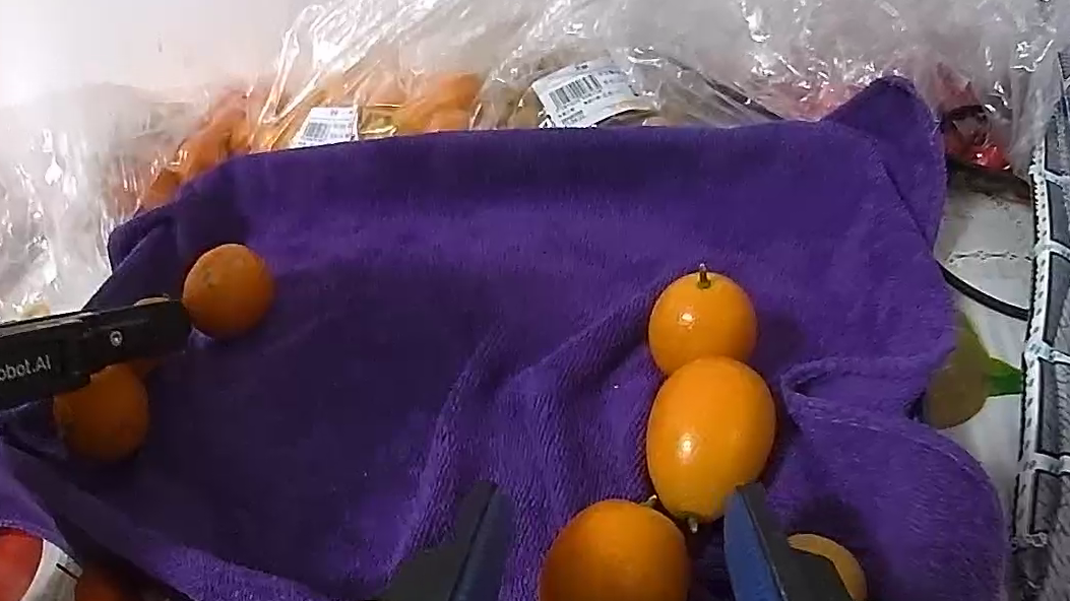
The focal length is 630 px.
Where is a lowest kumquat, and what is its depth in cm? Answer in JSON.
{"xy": [616, 582], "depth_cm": 11.6}
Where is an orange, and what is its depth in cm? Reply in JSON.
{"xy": [228, 289], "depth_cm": 21.7}
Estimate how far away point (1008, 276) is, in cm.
21.1
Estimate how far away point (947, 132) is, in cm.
25.2
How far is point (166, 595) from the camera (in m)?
0.146
